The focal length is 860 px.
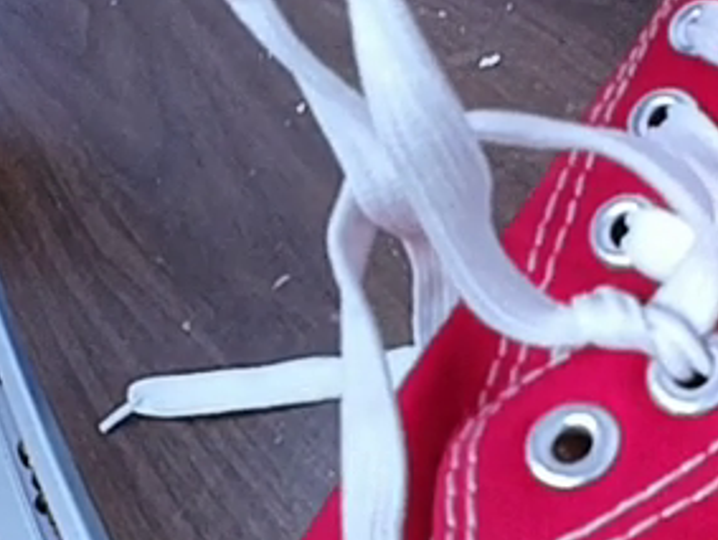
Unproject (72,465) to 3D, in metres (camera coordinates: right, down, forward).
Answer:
(-0.084, 0.056, 0.237)

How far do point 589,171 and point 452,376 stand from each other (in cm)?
3.3

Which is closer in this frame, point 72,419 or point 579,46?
point 579,46

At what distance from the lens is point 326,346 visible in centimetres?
19.1

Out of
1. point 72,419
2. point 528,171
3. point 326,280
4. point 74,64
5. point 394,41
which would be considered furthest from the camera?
point 74,64

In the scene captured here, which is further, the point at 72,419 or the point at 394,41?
the point at 72,419

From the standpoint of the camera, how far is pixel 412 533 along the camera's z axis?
9.2cm

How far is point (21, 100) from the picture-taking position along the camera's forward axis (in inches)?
14.00

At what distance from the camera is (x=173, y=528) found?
0.201 meters

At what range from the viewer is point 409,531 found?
92 millimetres

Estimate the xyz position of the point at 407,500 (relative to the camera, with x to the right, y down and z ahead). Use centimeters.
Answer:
(0.5, 2.6, 9.4)

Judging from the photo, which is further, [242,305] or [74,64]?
[74,64]

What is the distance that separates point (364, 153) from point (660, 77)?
49 mm

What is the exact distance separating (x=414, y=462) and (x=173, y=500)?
0.414 ft

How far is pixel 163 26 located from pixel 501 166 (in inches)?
6.57

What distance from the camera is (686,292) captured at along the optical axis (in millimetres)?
88

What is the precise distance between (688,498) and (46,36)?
0.361m

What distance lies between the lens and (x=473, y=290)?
8.7 centimetres

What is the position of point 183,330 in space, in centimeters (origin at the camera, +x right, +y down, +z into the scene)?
(-4.6, 1.6, 22.4)

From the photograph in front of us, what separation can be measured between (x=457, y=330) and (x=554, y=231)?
0.019m

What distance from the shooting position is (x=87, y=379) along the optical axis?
0.807 ft

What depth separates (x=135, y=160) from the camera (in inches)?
10.70

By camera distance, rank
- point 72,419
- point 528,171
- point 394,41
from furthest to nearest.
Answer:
1. point 72,419
2. point 528,171
3. point 394,41
